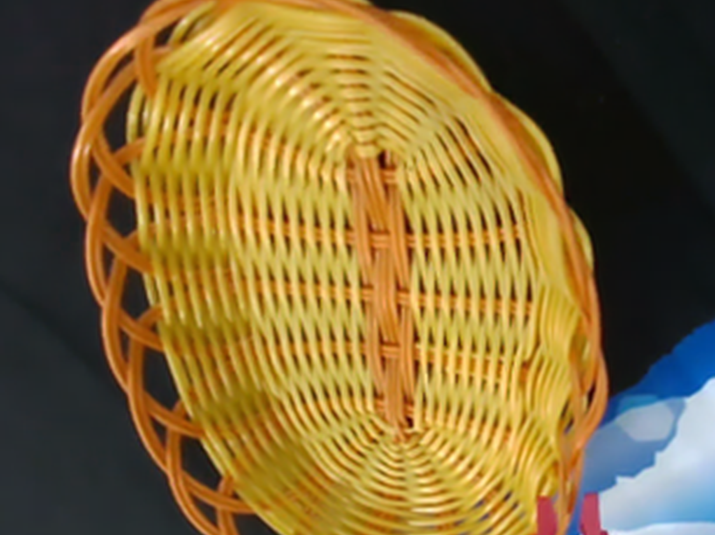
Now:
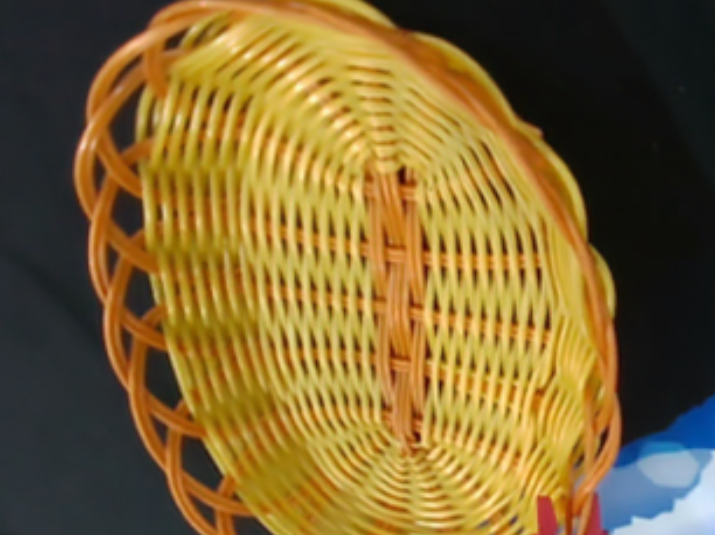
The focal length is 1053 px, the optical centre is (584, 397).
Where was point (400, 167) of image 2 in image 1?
[380, 151]
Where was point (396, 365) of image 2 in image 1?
[385, 352]
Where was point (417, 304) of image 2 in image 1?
[403, 289]
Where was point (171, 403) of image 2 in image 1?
[169, 403]
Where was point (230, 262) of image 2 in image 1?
[220, 262]
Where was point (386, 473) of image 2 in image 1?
[381, 462]
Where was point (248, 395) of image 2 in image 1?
[244, 394]
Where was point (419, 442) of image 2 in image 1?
[412, 427]
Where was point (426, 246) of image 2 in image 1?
[409, 229]
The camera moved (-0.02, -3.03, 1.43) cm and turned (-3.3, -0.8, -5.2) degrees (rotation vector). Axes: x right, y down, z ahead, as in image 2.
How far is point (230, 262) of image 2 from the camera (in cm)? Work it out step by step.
Match in image 1: (220, 262)
Lens distortion: small
Without the rotation = (220, 262) rotated by (3.3, 0.8, 5.2) degrees = (249, 169)
Shift in y = 169 - 262 = -93 px
Pixels from centre = 169 - 397 = -228 px
Depth = (focal length * move down - pixels from centre * move ahead) / shift = (1053 * (-3.03) - (-228) * 1.43) / (-93) = (-3190.59 - (-326.04)) / (-93) = -2864.55 / (-93) = 30.8 cm
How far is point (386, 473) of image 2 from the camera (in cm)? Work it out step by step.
Match in image 1: (381, 462)
Lens distortion: small
Without the rotation = (381, 462) rotated by (3.3, 0.8, 5.2) degrees = (394, 383)
Shift in y = 383 - 473 = -90 px
Pixels from centre = 383 - 397 = -14 px
Depth = (focal length * move down - pixels from centre * move ahead) / shift = (1053 * (-3.03) - (-14) * 1.43) / (-90) = (-3190.59 - (-20.02)) / (-90) = -3170.57 / (-90) = 35.2 cm
